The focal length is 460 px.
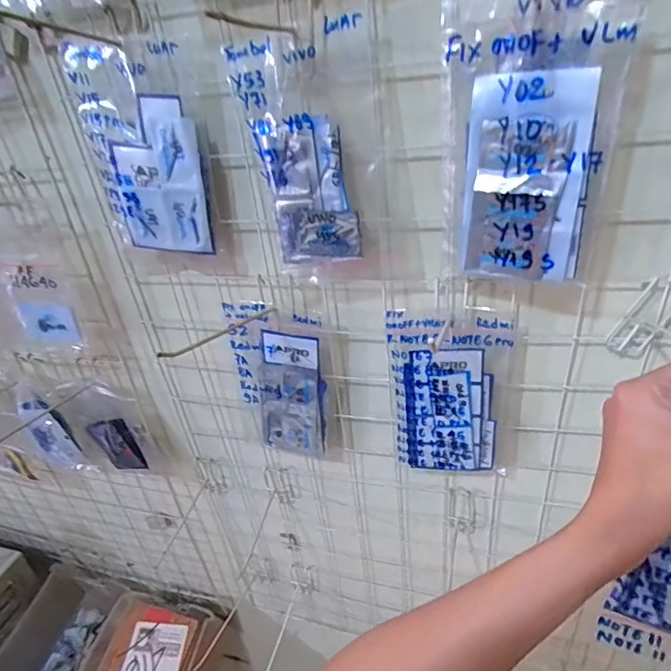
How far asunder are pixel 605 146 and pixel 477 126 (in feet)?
0.283

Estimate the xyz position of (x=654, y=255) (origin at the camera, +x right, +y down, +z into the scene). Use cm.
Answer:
(26.8, -6.7, 38.6)

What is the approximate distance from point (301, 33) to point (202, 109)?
104mm

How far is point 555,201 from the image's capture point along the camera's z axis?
334mm

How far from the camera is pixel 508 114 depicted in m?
0.323

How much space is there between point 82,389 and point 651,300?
0.614 meters

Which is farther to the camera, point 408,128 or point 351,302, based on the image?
point 351,302

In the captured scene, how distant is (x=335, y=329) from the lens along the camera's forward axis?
1.586 feet

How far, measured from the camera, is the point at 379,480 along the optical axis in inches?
23.72

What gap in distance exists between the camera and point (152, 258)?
0.497 meters

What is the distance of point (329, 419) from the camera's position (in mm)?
533

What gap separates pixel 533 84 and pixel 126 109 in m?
0.331

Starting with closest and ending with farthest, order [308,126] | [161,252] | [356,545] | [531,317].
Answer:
[308,126] < [531,317] < [161,252] < [356,545]

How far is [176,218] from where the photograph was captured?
439mm

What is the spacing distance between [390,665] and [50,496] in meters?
0.752

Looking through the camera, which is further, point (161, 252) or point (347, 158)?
point (161, 252)

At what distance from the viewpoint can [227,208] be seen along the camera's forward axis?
0.444 meters

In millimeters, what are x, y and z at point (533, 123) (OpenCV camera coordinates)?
(137, -146, 319)

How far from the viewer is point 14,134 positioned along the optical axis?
47.5 cm

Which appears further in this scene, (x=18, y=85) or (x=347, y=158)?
(x=18, y=85)

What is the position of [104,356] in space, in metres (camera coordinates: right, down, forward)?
(-0.308, 0.027, 0.615)

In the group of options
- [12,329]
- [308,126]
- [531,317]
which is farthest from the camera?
[12,329]

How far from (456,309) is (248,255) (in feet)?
0.706
